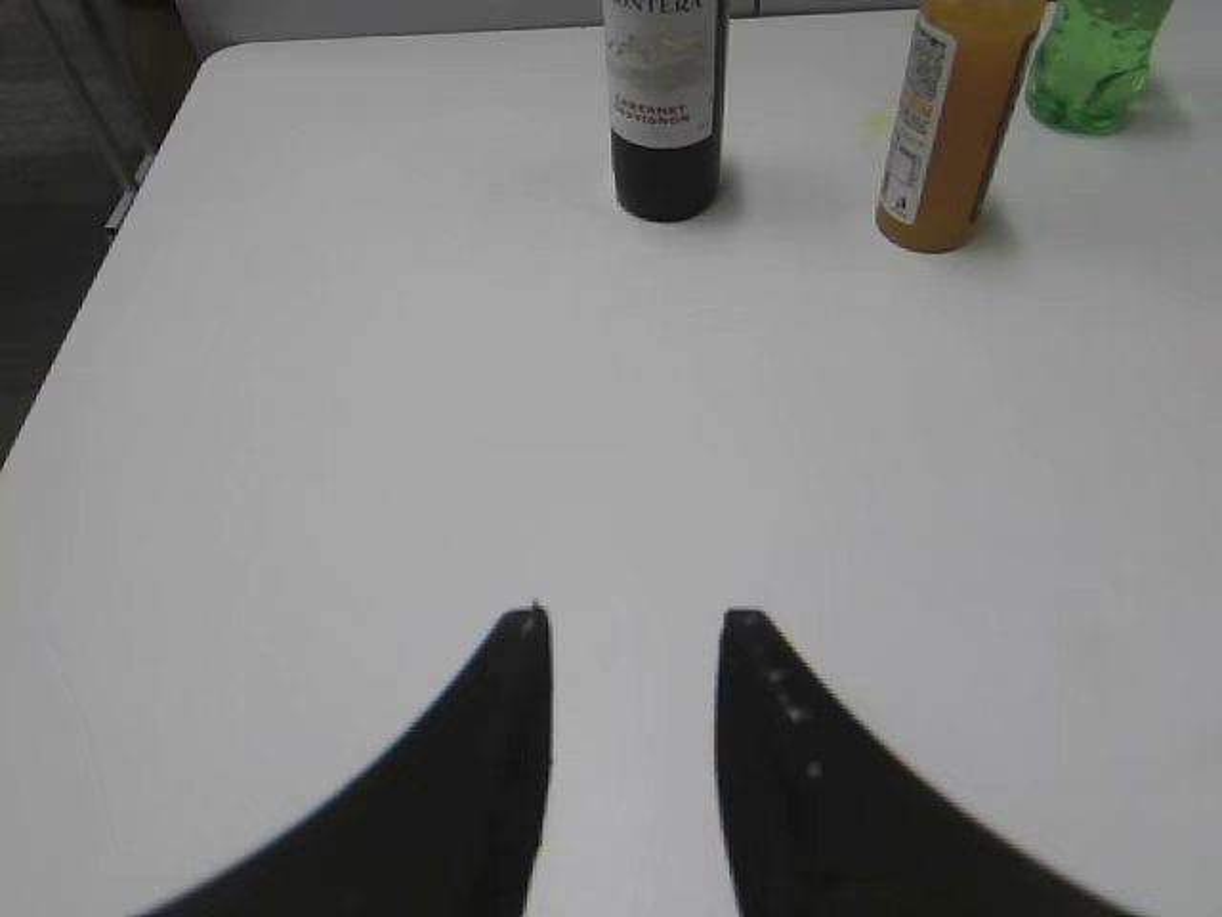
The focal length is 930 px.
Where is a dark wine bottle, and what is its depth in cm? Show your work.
Position in the image: (663, 42)
Edges: (611, 110), (722, 110)
Size in pixels = 722 − 611 = 111 px
Physical size ≈ 5.6 cm
Distance from the camera = focal length × physical size / size in pixels = 930 × 5.6 / 111 = 46.9 cm
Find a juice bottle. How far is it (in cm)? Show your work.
Position in the image: (969, 52)
Edges: (900, 101), (1004, 133)
Size in pixels = √((1004 − 900)² + (133 − 101)²) = 109 px
Physical size ≈ 5.1 cm
Distance from the camera = focal length × physical size / size in pixels = 930 × 5.1 / 109 = 43.5 cm
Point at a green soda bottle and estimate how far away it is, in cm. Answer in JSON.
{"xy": [1093, 62], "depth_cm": 51.4}
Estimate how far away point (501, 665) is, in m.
0.100
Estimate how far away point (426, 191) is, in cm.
56.4
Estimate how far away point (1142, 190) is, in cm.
51.1
